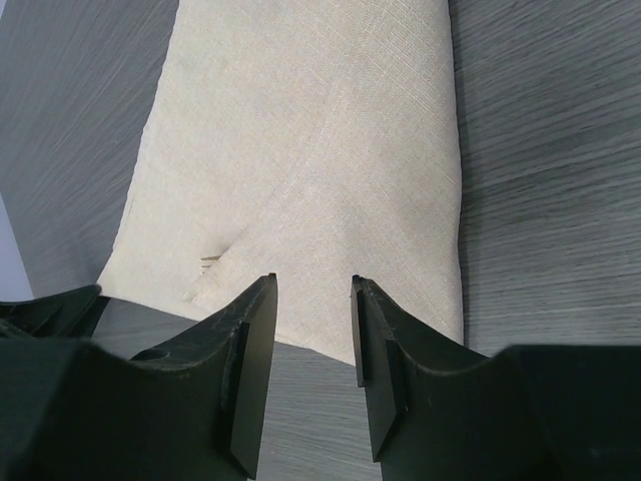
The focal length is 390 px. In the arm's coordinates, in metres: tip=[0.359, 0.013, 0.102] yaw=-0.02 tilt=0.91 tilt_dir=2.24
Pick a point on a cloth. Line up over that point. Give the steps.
Cloth: pixel (298, 159)
Where the gripper would land: (409, 250)
Gap right in the image ≈ -0.083 m
Gap up in the image ≈ 0.045 m
Image right, in the arm's axes = (cos(yaw), sin(yaw)) = (cos(-0.02), sin(-0.02)) = (1.000, -0.020)
Image up, in the arm's axes = (-sin(yaw), cos(yaw)) = (0.020, 1.000)
Move = gap right × image right + gap up × image up = -0.083 × (1.000, -0.020) + 0.045 × (0.020, 1.000) = (-0.082, 0.047) m
Target = tip + move = (0.359, 0.013) + (-0.082, 0.047) = (0.277, 0.060) m
Length of the move = √((-0.082)² + 0.047²) = 0.095 m
Lined up already (within 0.02 m)? 0.095 ≥ 0.02, so no
